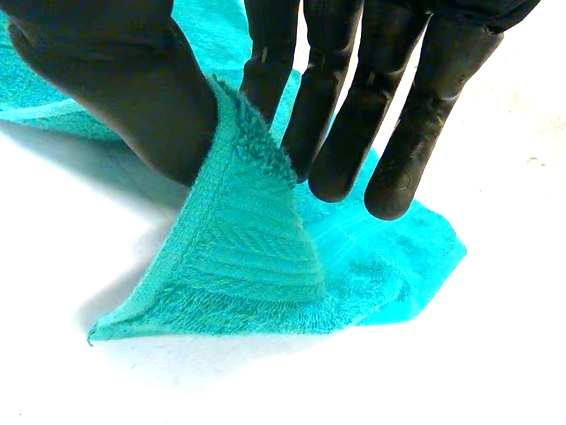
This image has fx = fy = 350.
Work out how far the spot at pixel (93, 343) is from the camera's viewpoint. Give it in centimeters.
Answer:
13.5 centimeters.
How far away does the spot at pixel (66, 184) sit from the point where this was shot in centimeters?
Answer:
17.0 centimeters.
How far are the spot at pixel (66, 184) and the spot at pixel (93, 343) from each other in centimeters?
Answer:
8.0 centimeters.
